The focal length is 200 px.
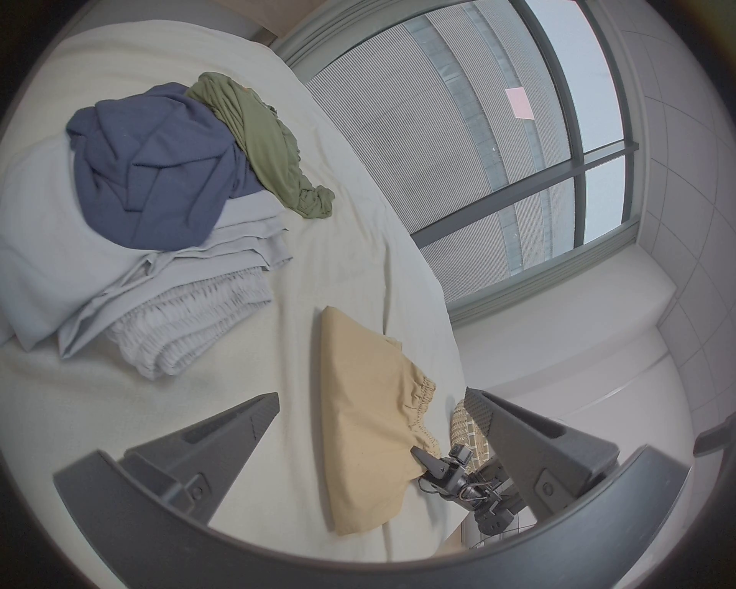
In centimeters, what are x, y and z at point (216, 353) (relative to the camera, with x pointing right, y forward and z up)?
(-12.0, 12.9, -4.6)

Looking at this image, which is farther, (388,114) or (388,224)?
(388,114)

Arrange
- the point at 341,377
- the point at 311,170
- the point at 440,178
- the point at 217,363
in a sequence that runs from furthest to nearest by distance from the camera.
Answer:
the point at 440,178 → the point at 311,170 → the point at 341,377 → the point at 217,363

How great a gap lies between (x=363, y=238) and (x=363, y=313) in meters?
0.22

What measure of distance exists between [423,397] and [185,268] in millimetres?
382

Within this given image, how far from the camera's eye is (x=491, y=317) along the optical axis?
6.484 feet

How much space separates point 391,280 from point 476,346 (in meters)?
1.86

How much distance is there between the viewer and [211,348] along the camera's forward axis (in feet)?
0.42

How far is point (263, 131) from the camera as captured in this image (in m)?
0.19

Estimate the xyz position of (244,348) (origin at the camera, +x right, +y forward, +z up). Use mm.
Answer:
(-108, 153, -46)

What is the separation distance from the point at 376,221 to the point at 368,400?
0.58m

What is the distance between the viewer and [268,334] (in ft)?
0.59

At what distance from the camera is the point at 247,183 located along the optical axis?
0.20 meters

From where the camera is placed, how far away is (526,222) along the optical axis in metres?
1.37

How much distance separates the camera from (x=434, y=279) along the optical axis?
4.517 feet

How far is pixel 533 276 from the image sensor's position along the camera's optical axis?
62.76 inches

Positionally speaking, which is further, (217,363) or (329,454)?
(329,454)

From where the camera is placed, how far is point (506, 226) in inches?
55.90

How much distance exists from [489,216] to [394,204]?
78.3 cm

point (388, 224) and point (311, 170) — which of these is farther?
point (388, 224)

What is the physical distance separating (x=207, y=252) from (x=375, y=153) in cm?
142.4

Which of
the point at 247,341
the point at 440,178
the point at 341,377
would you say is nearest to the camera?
the point at 247,341

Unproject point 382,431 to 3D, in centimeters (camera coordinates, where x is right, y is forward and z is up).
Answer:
(1.8, 22.0, -17.1)
